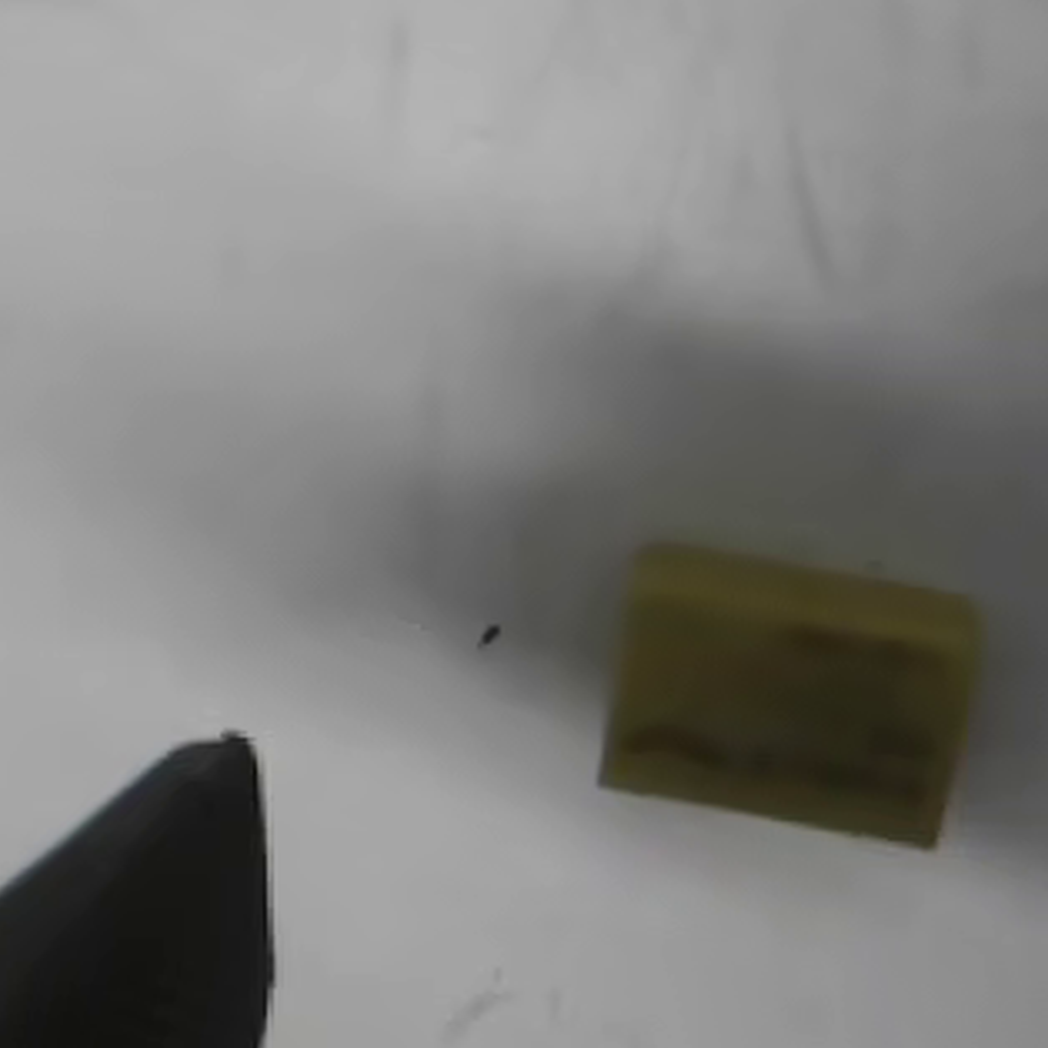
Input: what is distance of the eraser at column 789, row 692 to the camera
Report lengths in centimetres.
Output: 14.5 centimetres
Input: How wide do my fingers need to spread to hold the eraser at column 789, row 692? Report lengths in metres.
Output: 0.031 metres
